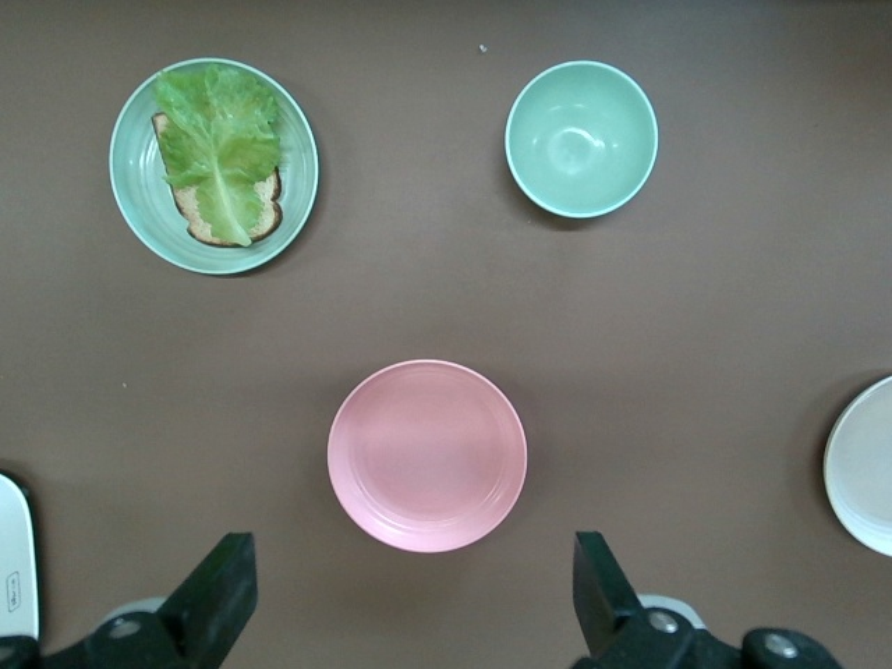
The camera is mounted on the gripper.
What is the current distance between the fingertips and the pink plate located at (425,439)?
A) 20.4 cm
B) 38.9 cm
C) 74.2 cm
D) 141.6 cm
B
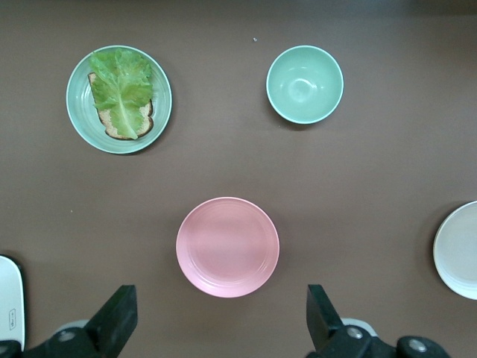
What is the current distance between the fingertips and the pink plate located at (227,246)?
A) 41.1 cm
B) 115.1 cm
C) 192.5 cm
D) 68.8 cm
A
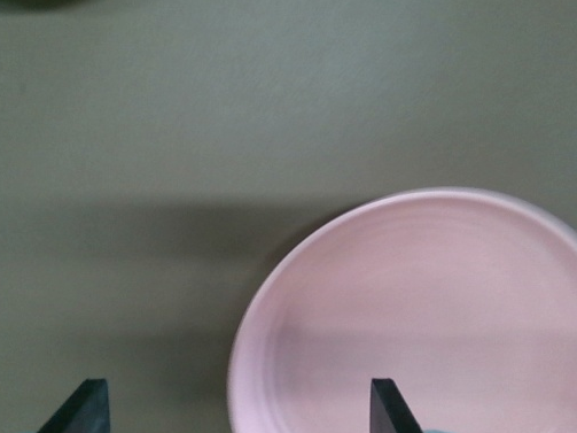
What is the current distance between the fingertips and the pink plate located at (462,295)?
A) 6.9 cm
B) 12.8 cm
B
